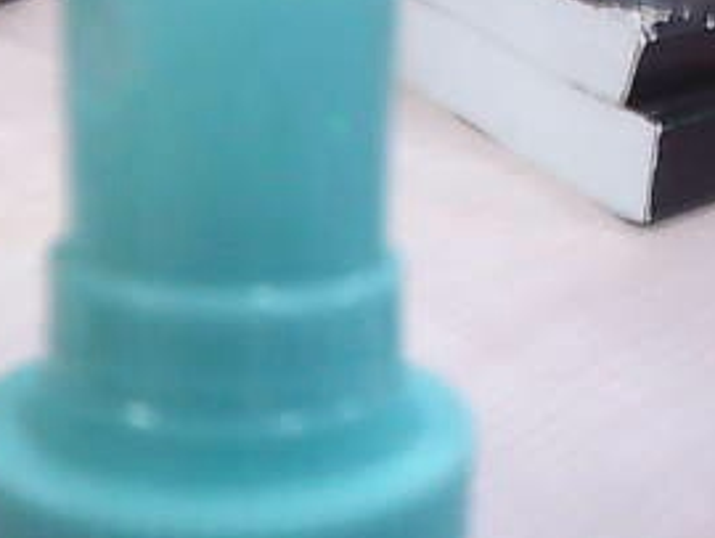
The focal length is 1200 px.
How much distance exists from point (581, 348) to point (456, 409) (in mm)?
49

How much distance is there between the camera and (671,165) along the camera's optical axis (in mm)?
312

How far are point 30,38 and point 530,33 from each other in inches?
6.33

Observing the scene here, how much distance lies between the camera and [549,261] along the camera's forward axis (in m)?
0.296

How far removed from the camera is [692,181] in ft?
1.053

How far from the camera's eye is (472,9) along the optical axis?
13.51 inches

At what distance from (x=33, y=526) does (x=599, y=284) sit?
0.565ft

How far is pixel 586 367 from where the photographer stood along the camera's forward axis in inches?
10.21

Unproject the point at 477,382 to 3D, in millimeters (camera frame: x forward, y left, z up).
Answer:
(251, -25, -24)

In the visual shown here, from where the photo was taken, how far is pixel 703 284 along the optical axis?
0.294m

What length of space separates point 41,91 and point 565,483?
0.205 m

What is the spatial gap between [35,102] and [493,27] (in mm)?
131

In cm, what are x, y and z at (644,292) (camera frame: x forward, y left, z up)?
(28.8, -6.9, -0.6)

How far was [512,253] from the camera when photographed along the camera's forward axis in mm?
299

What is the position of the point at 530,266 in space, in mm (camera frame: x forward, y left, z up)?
(294, -42, 1)

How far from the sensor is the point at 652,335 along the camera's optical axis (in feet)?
0.892

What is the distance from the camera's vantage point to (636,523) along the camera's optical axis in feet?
0.716
